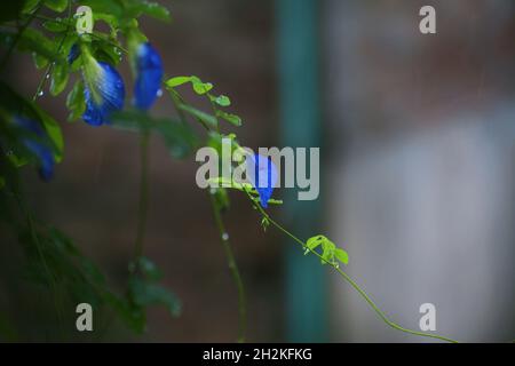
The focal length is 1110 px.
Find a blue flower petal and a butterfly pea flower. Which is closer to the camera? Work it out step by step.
Blue flower petal: at (147, 77), depth: about 61.4 cm
Butterfly pea flower: at (101, 89), depth: about 69.2 cm
Comparison: 61.4 < 69.2
Closer to the camera: blue flower petal
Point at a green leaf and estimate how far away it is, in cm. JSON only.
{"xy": [76, 101], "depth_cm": 73.4}
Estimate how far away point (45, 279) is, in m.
0.666
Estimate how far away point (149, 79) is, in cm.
61.5
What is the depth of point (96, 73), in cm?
69.1
